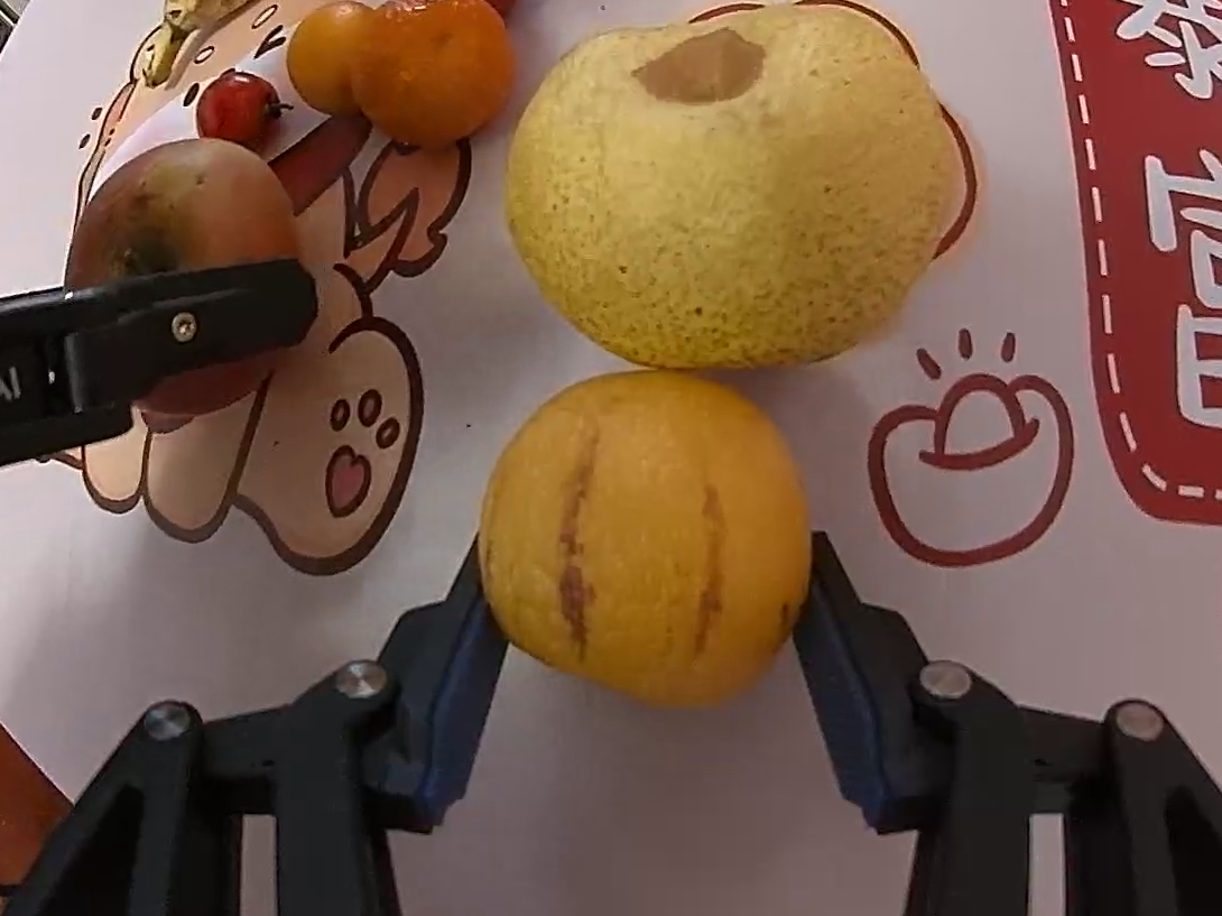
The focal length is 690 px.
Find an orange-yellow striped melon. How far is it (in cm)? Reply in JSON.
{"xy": [641, 534], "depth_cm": 8.7}
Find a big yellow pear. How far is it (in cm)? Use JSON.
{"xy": [727, 187], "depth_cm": 8.6}
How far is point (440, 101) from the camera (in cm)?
14.3
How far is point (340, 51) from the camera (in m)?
0.151
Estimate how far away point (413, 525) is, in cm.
14.7
